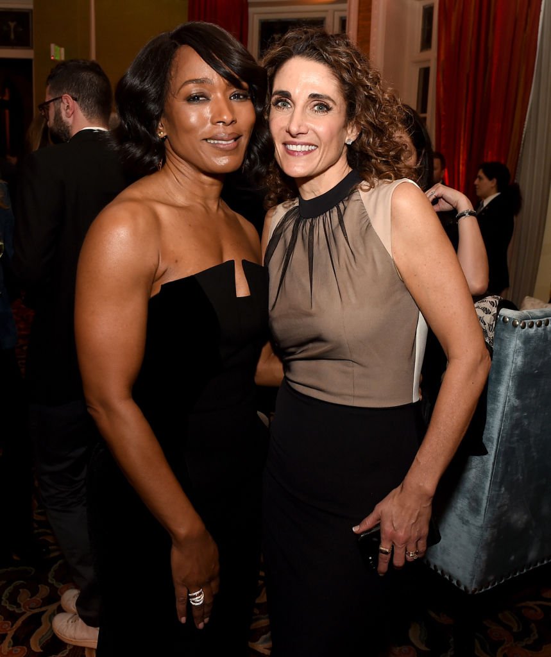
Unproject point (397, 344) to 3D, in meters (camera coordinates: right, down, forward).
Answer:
(0.27, 0.03, 1.32)

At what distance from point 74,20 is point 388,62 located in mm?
4020

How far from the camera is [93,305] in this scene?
3.85 feet

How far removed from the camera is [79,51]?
7617mm

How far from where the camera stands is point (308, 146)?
1391mm

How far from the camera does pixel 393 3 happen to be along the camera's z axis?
601cm

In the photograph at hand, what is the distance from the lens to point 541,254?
5.45 metres

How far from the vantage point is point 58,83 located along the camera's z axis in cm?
229

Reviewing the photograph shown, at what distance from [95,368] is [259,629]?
4.88 feet

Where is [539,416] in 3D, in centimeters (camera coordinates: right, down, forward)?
(81, 27, 186)

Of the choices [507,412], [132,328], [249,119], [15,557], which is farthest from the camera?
[15,557]

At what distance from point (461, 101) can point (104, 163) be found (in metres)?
4.56

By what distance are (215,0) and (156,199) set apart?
720 cm

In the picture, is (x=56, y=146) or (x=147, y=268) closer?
(x=147, y=268)

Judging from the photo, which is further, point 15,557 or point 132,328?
point 15,557

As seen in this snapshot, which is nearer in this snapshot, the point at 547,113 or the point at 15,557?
the point at 15,557

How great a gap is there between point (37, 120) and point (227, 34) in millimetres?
1511

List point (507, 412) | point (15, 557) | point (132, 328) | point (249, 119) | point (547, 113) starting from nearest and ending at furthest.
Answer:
point (132, 328) → point (249, 119) → point (507, 412) → point (15, 557) → point (547, 113)

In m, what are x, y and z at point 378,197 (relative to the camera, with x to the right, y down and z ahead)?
(0.22, -0.28, 1.32)

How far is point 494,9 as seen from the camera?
212 inches

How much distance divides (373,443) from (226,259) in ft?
1.77

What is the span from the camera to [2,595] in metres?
2.40

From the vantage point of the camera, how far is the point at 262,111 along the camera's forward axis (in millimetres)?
1551
